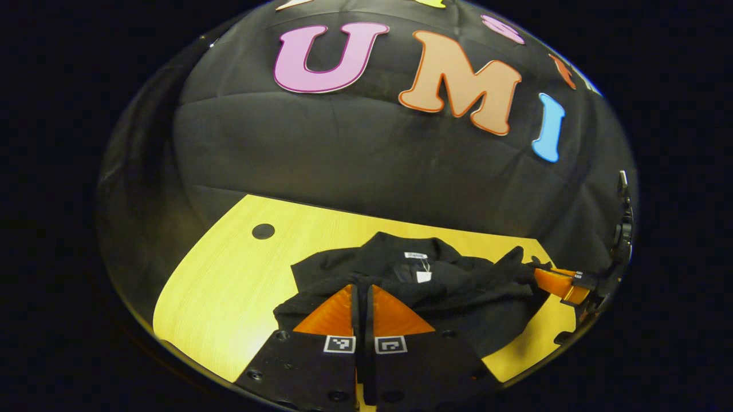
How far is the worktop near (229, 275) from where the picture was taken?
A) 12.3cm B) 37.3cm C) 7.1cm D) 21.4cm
D)

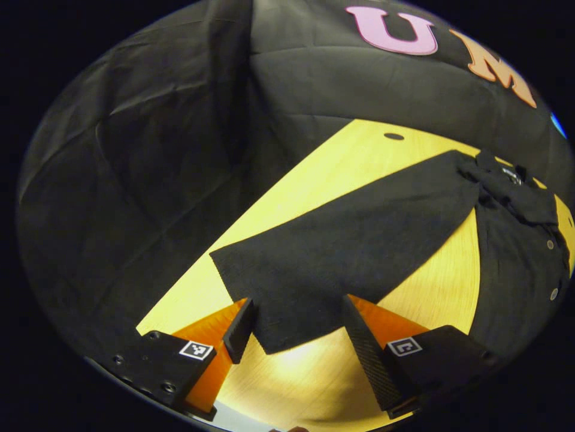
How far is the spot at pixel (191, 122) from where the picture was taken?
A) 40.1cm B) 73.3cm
A)

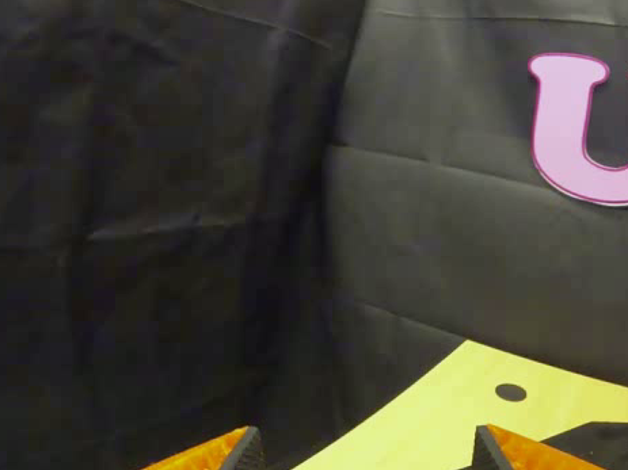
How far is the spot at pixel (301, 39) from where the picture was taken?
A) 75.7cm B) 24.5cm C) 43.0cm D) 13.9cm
A)

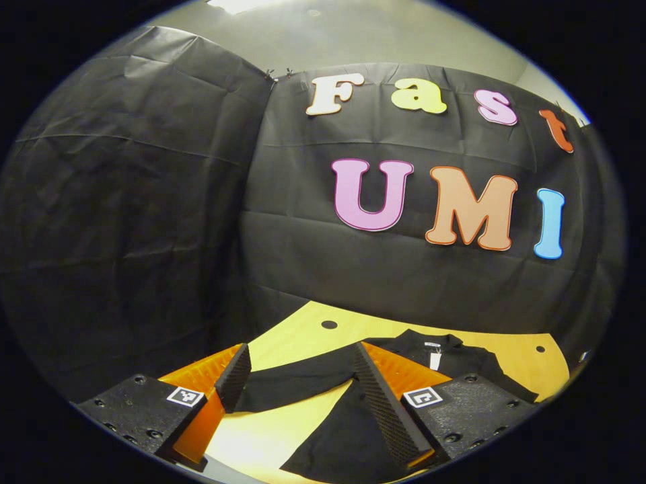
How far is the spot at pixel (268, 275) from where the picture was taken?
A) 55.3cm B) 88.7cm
B)

